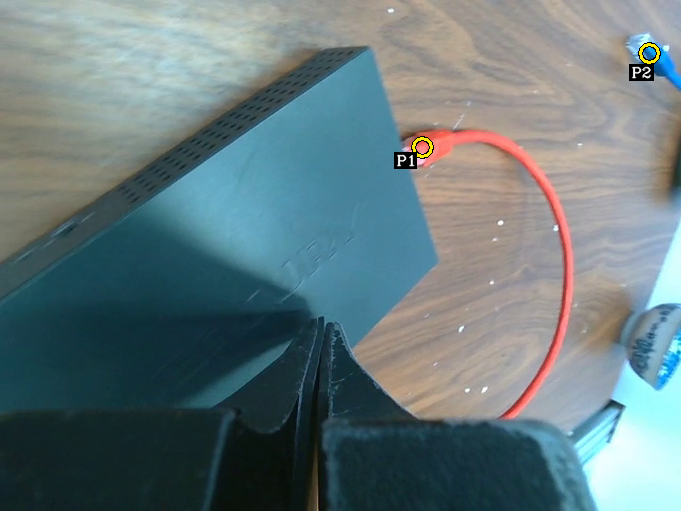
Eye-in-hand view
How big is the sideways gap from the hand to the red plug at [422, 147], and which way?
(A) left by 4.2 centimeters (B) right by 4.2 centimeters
B
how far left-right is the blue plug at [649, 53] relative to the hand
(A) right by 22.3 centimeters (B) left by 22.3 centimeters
A
